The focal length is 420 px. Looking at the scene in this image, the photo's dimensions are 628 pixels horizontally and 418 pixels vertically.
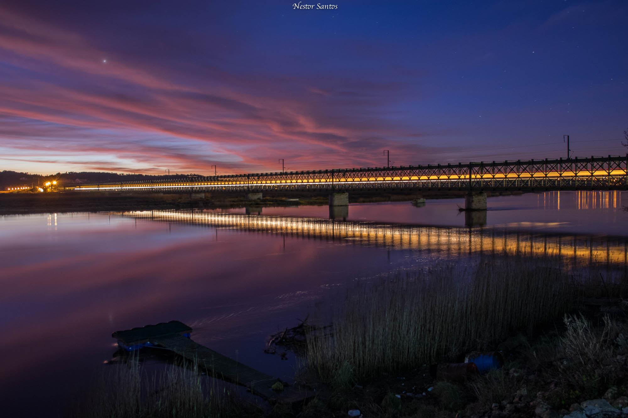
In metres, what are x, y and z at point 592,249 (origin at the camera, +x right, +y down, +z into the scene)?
(18.84, 2.71, 28.72)

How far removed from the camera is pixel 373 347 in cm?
913

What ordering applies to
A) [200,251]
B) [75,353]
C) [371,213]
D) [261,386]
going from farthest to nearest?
1. [371,213]
2. [200,251]
3. [75,353]
4. [261,386]

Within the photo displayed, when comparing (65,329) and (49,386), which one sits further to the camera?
(65,329)

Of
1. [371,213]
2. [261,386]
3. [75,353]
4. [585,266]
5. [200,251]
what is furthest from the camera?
[371,213]

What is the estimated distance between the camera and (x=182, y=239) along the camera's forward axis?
38.0m

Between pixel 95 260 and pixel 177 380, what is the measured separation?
22349 millimetres

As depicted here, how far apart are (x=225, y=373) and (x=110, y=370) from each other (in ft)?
9.00

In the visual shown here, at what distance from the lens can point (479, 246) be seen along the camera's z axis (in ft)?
104

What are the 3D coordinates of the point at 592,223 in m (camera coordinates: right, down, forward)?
(34.20, 1.75, 51.94)

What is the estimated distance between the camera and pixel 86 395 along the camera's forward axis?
8445 millimetres

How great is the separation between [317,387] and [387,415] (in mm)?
1928

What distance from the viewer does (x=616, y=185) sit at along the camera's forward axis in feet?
198

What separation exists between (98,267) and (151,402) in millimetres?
18947

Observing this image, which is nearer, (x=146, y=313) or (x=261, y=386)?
(x=261, y=386)

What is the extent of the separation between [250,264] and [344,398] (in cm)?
1746

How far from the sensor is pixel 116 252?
2995 cm

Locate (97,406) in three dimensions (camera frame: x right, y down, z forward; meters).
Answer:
(-3.62, 3.30, 7.09)

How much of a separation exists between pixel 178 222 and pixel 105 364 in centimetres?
4876

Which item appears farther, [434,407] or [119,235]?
[119,235]

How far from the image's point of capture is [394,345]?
941cm

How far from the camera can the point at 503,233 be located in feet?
136

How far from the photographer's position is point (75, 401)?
8305 mm
